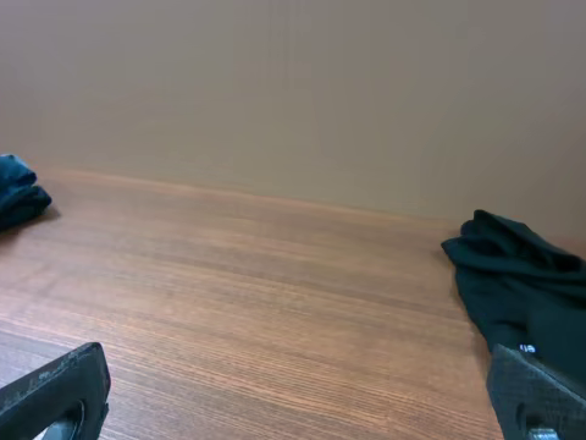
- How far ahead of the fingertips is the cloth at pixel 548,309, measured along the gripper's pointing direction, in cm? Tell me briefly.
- Estimated 22.0 cm.
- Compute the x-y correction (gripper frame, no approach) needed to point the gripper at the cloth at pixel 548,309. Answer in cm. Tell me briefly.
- You'd move 21.7 cm to the right and 15.2 cm down.
